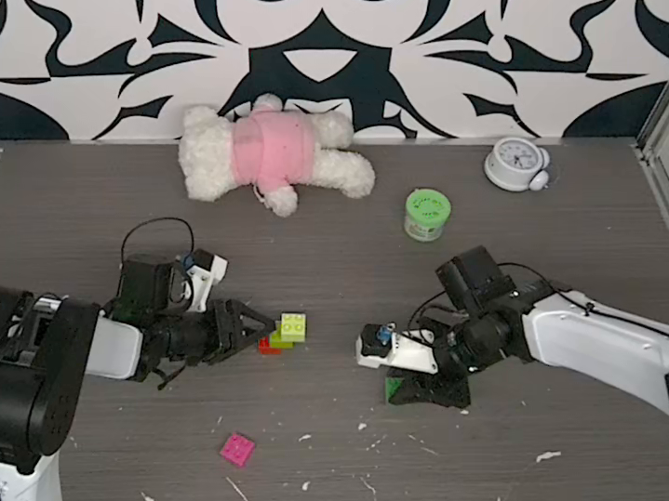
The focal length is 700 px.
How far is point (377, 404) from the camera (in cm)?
92.9
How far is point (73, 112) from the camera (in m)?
1.22
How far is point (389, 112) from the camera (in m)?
1.23
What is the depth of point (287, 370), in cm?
96.4
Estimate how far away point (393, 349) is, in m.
0.79
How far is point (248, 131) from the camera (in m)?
1.10
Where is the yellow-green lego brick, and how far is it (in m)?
(291, 329), 0.938 m
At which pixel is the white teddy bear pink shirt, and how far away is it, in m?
(274, 151), 1.099 m
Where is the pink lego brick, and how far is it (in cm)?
(236, 449), 87.1 cm
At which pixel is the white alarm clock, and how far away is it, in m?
(516, 163), 1.160 m
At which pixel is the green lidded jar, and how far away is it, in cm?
(428, 208), 108.5 cm
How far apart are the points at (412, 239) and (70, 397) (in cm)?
66.4
